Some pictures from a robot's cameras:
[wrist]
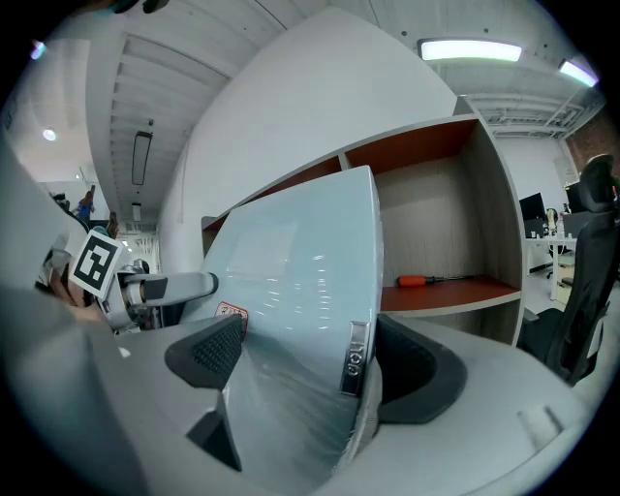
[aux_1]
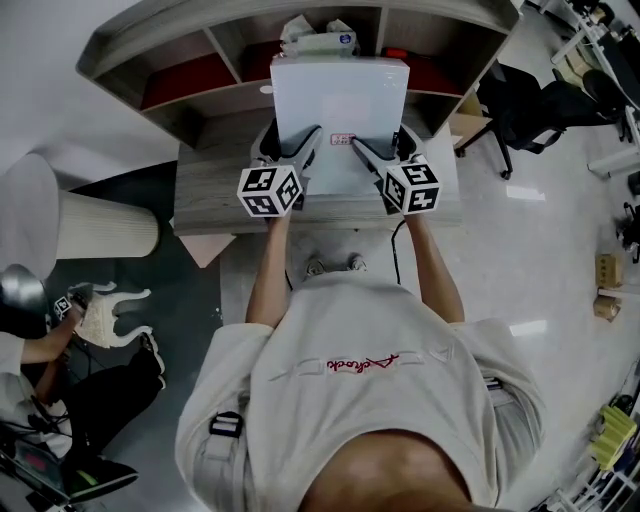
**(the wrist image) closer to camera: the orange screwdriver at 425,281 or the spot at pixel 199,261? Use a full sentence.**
For the orange screwdriver at 425,281 versus the spot at pixel 199,261, closer to the camera is the orange screwdriver at 425,281.

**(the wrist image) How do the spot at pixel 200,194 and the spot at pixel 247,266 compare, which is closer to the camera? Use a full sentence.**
Comparing the spot at pixel 200,194 and the spot at pixel 247,266, the smaller distance from the camera belongs to the spot at pixel 247,266.

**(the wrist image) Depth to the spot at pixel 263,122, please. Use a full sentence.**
The picture puts the spot at pixel 263,122 at a depth of 504 mm.

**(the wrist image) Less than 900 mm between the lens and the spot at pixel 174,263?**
no

